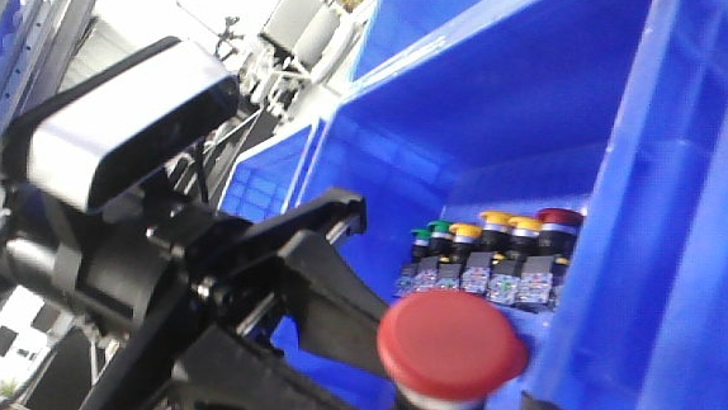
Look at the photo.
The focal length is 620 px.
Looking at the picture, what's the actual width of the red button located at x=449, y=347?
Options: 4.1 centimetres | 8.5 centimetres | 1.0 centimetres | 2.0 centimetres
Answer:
4.1 centimetres
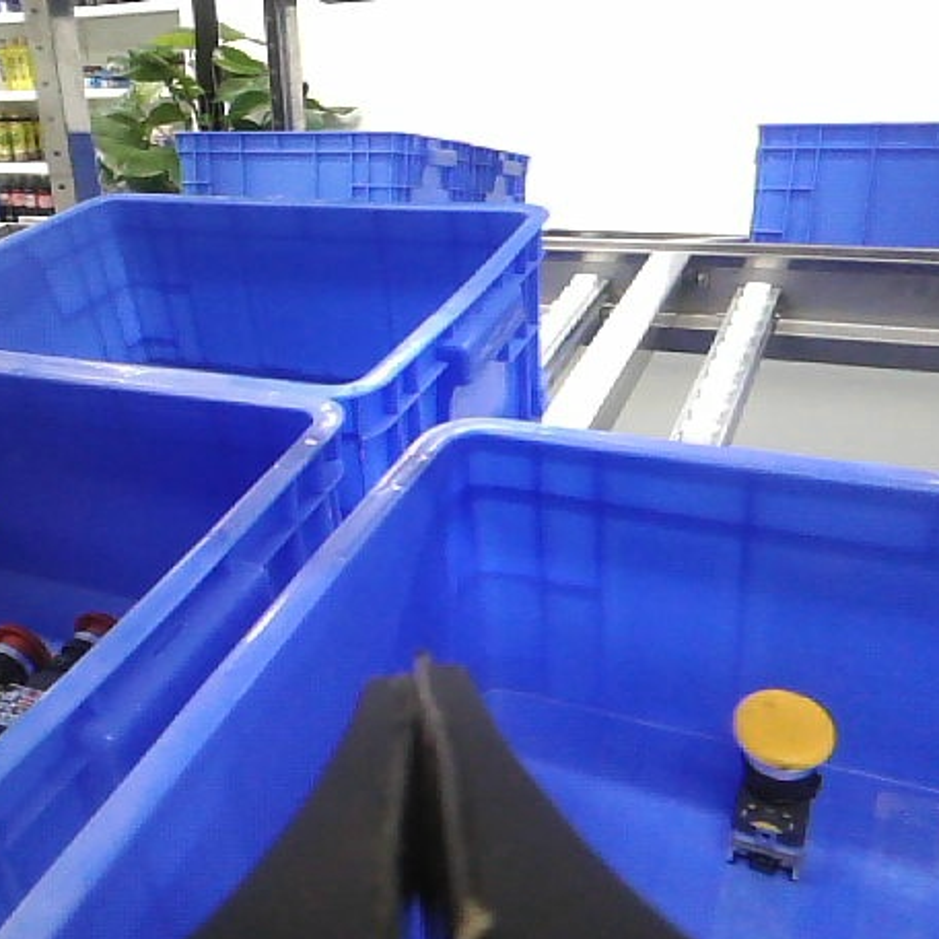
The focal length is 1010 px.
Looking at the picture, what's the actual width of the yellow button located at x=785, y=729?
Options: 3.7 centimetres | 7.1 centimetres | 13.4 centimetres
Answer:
3.7 centimetres
